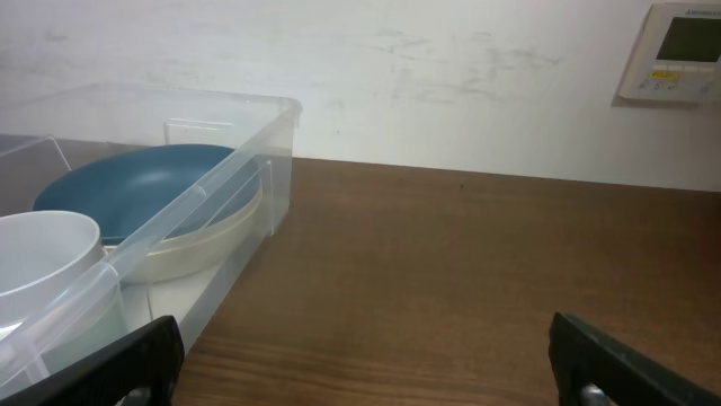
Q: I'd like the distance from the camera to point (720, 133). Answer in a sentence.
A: Along the camera's viewing axis, point (720, 133) is 21.5in out.
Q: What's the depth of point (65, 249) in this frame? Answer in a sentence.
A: Along the camera's viewing axis, point (65, 249) is 9.9in out.
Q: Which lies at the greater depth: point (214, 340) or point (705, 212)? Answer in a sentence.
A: Between point (214, 340) and point (705, 212), the more distant from the lens is point (705, 212).
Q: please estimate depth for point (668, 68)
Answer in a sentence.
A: In this image, the depth of point (668, 68) is roughly 19.8in.
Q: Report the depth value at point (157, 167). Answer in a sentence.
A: The depth of point (157, 167) is 17.0in.
